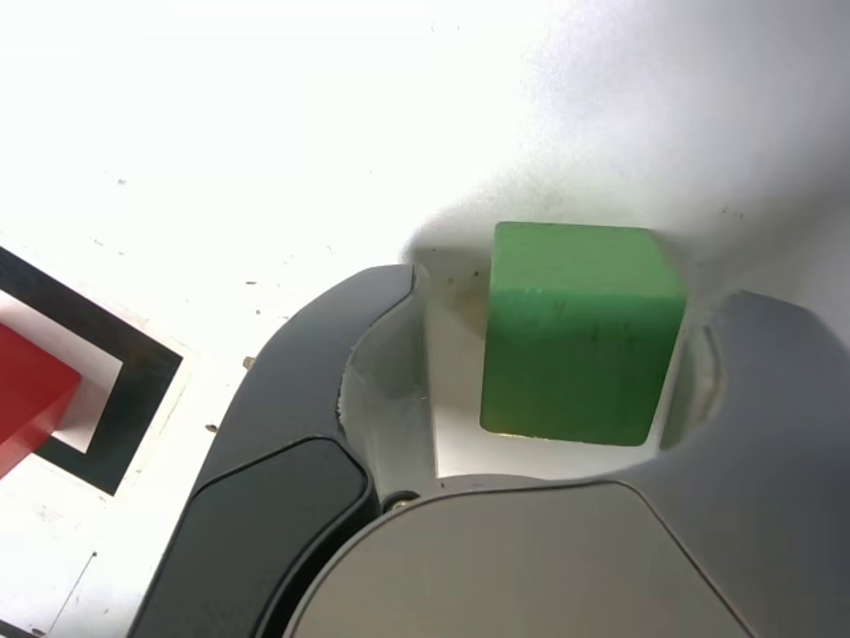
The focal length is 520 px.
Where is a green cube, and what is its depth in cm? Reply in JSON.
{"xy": [578, 334], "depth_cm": 10.5}
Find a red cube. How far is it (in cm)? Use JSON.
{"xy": [27, 391], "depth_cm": 17.9}
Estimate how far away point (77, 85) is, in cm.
14.1
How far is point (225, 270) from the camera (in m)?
0.162
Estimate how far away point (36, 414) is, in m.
0.178
